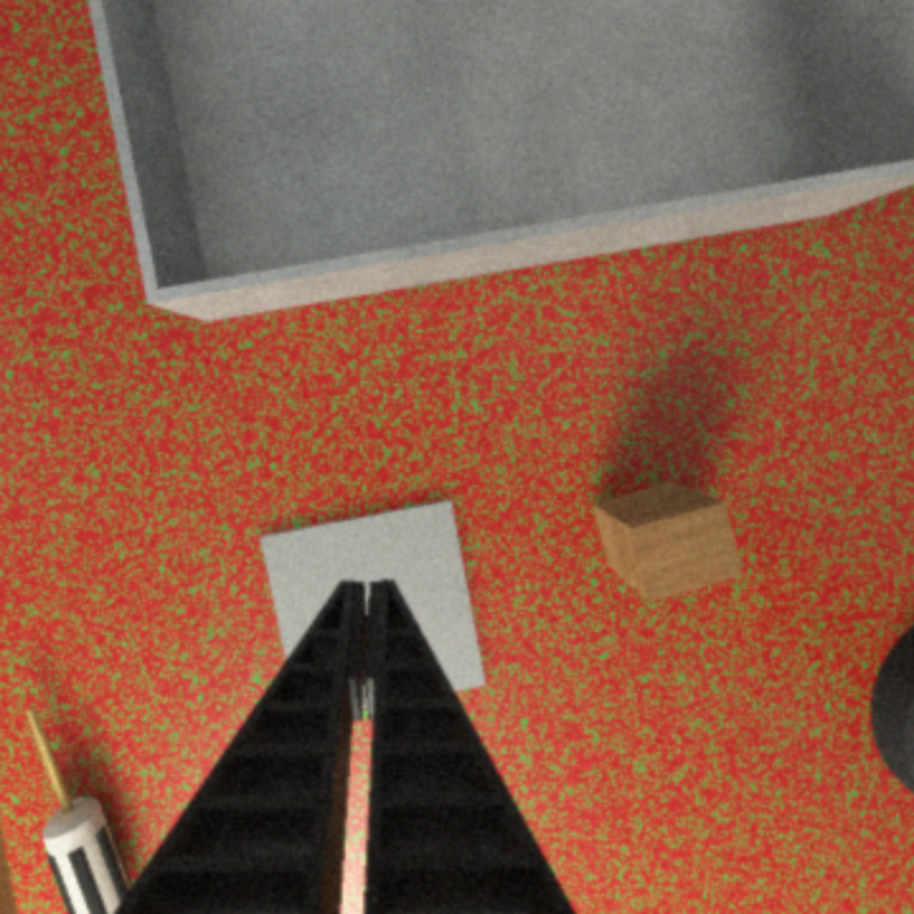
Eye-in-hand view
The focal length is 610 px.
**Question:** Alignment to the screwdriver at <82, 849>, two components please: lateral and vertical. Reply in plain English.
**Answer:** Shift 112 millimetres left and 158 millimetres down.

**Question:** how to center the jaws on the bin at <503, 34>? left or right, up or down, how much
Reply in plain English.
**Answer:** 45 millimetres right and 112 millimetres up, roughly.

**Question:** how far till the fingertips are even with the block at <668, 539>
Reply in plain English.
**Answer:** About 67 millimetres, forward only.

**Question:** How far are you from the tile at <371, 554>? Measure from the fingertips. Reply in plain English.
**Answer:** About 114 millimetres.

